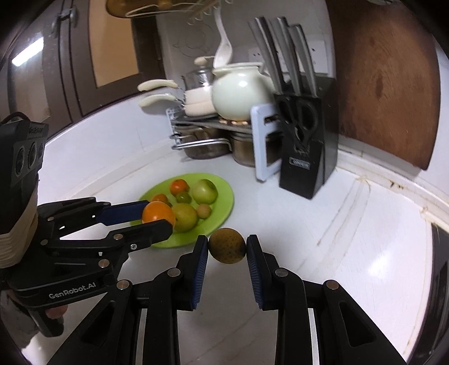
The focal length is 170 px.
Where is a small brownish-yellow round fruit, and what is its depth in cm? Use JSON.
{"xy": [226, 246], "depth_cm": 11.2}
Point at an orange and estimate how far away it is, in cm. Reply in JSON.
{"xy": [157, 215], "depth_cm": 13.9}
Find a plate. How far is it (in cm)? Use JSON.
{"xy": [224, 196], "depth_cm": 33.6}
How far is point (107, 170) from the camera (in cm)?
49.3
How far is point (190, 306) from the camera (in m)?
0.064
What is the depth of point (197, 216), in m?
0.291
